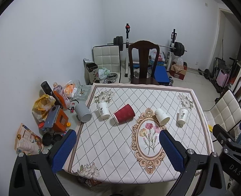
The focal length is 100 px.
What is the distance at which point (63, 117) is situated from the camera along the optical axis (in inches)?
21.26

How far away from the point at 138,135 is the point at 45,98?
1.954 feet

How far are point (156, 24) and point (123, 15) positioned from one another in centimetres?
70.5

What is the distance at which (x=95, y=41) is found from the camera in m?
1.373

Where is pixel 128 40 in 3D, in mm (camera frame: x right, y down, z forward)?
(182, -1188, 1830)

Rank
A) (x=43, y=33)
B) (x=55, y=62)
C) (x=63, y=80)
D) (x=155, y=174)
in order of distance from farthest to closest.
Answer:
(x=63, y=80) > (x=55, y=62) > (x=43, y=33) > (x=155, y=174)

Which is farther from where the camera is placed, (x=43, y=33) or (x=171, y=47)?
(x=171, y=47)

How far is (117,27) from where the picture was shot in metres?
1.739

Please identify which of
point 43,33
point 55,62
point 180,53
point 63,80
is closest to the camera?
point 43,33

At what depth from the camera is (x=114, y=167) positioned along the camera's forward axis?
1.305 ft

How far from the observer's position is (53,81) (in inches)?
25.03

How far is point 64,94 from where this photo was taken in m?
0.592

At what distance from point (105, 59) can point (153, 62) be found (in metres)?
1.067

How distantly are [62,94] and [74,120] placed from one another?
18.7cm

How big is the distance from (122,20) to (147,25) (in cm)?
52.6

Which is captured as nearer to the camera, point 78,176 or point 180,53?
point 78,176

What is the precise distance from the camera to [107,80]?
132.8 cm

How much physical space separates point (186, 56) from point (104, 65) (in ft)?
6.976

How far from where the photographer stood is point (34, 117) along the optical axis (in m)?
0.452

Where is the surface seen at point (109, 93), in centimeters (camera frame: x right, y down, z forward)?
(-8.0, -3.5, 74.5)

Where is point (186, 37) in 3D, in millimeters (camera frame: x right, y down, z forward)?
(1577, -1442, 1668)

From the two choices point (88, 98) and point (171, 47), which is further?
point (171, 47)

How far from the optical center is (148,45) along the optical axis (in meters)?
1.108
